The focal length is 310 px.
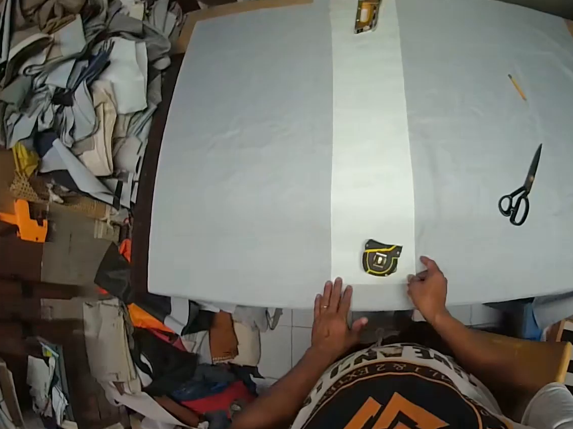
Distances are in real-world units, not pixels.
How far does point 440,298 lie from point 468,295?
15.6cm

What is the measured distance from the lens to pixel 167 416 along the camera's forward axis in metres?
1.10

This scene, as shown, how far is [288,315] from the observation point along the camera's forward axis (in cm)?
150.1

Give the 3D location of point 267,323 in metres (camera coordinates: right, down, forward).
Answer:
(-0.112, 0.543, 1.490)

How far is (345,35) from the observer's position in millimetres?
818

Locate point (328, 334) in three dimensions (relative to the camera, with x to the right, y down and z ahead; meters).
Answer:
(0.078, 0.247, 0.603)

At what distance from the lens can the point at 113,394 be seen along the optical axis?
1.07m

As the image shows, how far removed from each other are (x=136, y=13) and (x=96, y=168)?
506 mm

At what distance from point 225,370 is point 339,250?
3.344 ft

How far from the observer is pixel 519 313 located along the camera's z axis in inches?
34.17

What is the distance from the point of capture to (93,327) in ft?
3.53

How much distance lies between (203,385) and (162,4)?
1.60m

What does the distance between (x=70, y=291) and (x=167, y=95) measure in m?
0.89

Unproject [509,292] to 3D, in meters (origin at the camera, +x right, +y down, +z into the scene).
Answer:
(0.536, 0.208, 0.602)

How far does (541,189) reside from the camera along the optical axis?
1.958 feet

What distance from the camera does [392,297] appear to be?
0.64 meters

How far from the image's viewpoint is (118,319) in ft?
3.70

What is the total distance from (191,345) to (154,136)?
2.817 feet
